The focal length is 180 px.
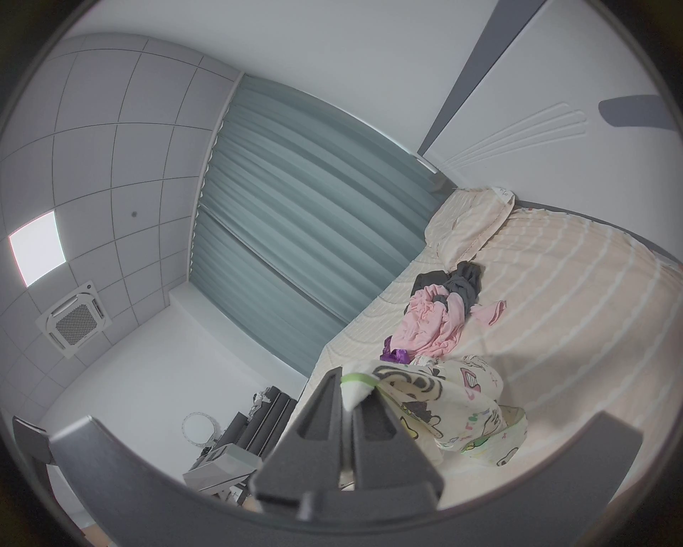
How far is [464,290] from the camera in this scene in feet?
1.75

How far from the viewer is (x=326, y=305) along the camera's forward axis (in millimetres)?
2081

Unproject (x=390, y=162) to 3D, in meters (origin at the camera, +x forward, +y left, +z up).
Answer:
(1.342, -0.413, 0.911)

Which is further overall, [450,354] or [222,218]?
[222,218]

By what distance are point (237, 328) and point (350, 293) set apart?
7.150ft

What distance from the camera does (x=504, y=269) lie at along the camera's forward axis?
0.46 m

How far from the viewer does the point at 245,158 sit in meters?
1.63

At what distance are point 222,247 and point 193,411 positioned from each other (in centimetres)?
244.3

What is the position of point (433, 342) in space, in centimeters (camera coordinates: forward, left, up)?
(54.2, -30.4, -22.5)

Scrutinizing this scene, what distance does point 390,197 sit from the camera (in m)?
1.45

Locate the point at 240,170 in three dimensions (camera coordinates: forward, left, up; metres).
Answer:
(1.700, 1.092, 1.134)

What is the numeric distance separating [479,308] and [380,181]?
130.2 centimetres

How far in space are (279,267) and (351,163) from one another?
4.366ft

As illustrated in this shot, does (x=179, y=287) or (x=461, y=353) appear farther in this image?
(x=179, y=287)

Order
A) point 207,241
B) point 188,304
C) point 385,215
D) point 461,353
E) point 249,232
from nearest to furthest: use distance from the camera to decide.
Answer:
point 461,353
point 385,215
point 249,232
point 207,241
point 188,304

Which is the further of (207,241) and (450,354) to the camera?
(207,241)

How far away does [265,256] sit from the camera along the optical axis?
6.751 feet

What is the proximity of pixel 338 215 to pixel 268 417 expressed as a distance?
9.236ft

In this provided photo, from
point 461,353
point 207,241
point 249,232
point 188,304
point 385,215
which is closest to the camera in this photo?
point 461,353

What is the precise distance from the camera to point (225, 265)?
7.629 feet

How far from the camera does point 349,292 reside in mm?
1925

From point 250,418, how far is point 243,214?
2744mm

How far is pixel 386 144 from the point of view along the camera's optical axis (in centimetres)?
129.0
